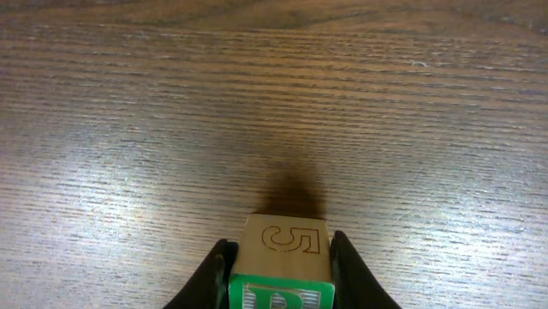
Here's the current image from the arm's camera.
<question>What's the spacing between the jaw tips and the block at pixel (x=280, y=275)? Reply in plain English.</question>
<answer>From the end effector fingertips to the block at pixel (x=280, y=275) it is 20 millimeters.</answer>
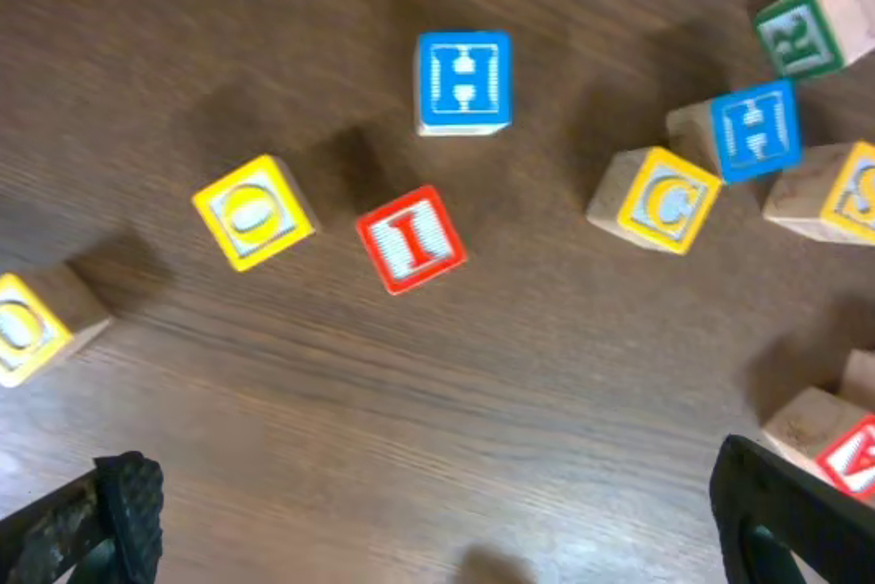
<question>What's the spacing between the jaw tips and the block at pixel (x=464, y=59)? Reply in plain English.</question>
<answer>From the end effector fingertips to the block at pixel (x=464, y=59) it is 139 millimeters.</answer>
